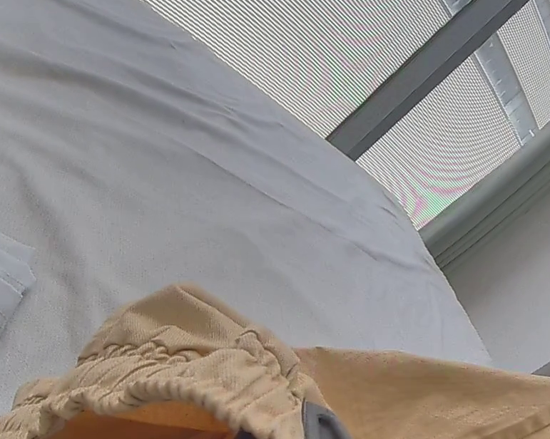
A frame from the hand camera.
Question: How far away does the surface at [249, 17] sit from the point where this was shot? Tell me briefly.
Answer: The scene depth at the surface at [249, 17] is 1145 mm.

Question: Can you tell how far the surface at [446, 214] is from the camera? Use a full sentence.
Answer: By my estimate, the surface at [446, 214] is 1797 mm from the camera.

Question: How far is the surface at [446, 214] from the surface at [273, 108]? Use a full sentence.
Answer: Taking depth into account, the surface at [446, 214] and the surface at [273, 108] are 1170 mm apart.

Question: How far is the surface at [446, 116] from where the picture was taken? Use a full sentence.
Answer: The z-distance from the camera to the surface at [446, 116] is 1501 mm.

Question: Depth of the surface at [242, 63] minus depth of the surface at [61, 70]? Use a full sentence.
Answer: The depth gap between the surface at [61, 70] and the farther surface at [242, 63] is 852 mm.

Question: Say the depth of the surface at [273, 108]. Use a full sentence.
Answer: The image puts the surface at [273, 108] at a depth of 1100 mm.

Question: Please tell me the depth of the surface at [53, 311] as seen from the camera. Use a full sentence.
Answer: Relative to the camera, the surface at [53, 311] sits at a depth of 232 mm.

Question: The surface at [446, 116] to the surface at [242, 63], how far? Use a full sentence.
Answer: The real-world distance between the surface at [446, 116] and the surface at [242, 63] is approximately 911 mm.

